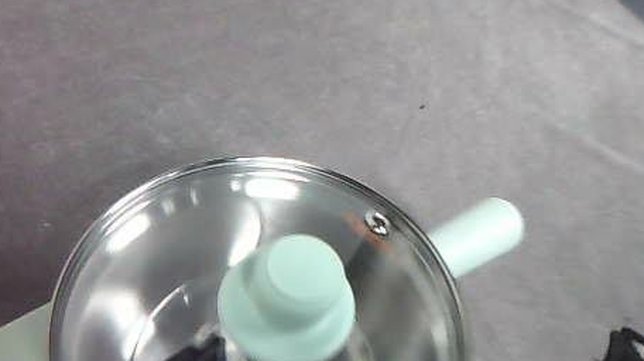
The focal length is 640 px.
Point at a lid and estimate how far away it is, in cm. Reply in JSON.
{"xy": [341, 313], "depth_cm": 23.4}
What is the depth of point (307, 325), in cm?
22.3
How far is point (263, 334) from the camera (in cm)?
22.2
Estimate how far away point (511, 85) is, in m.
0.625
